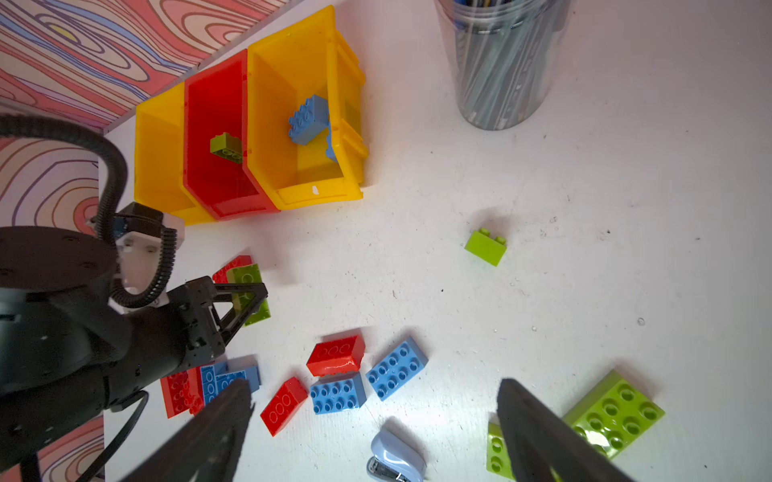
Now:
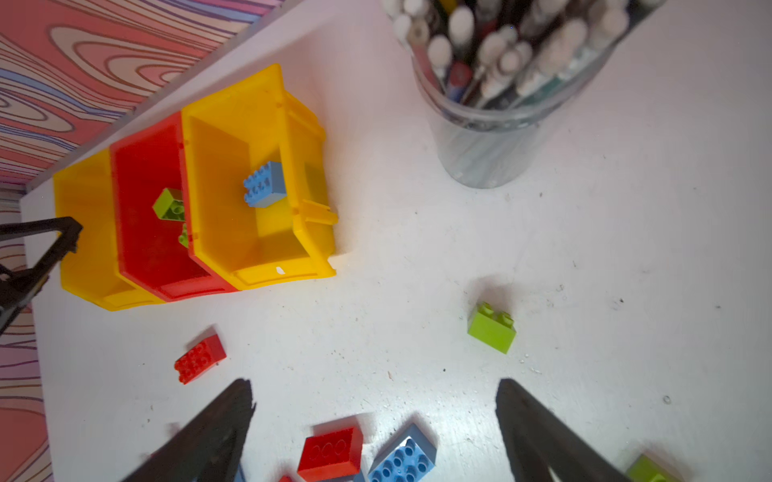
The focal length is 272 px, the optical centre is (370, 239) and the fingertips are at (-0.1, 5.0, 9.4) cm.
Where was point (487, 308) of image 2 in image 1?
[485, 228]
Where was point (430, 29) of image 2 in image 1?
out of view
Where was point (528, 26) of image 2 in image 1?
out of view
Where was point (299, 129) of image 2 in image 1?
[343, 64]
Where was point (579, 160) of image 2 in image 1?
[584, 105]
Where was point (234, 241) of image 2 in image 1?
[279, 164]
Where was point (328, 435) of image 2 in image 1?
[335, 341]
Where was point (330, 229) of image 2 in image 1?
[361, 161]
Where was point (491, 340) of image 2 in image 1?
[484, 254]
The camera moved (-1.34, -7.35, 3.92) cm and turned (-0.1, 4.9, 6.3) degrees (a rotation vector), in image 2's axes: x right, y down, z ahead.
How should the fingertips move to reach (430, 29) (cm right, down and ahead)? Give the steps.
In image 1: out of view, so can't triangulate
Depth: about 9.2 cm
Right of the camera: about 2.1 cm
Down from the camera: about -6.7 cm
From the fingertips = (right, down, depth) - fingertips = (2.1, -6.7, 9.2) - (-0.1, 5.0, 9.4) = (2.2, -11.7, -0.2) cm
Is that point where the fingertips would close? no
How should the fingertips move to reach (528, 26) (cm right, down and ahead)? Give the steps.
In image 1: out of view, so can't triangulate
Depth: about 8.3 cm
Right of the camera: about 4.9 cm
Down from the camera: about -6.2 cm
From the fingertips = (right, down, depth) - fingertips = (4.9, -6.2, 8.3) - (-0.1, 5.0, 9.4) = (5.0, -11.2, -1.1) cm
Is that point where the fingertips would close? no
